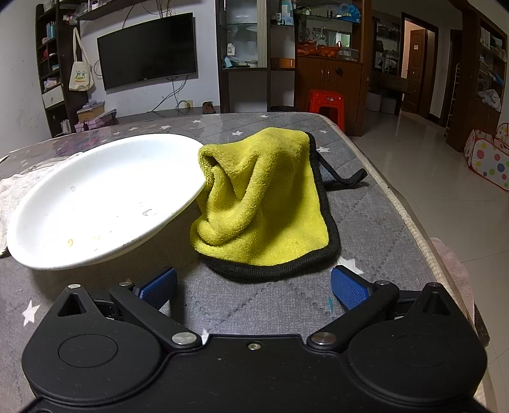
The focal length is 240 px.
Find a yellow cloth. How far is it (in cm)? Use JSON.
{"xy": [258, 202], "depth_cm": 14.5}
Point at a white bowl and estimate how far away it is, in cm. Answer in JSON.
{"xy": [110, 198], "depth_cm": 21.0}
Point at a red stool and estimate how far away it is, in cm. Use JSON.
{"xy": [318, 99], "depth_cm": 173.3}
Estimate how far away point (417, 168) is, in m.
1.745
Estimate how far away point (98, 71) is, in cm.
177.8
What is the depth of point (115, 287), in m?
0.079
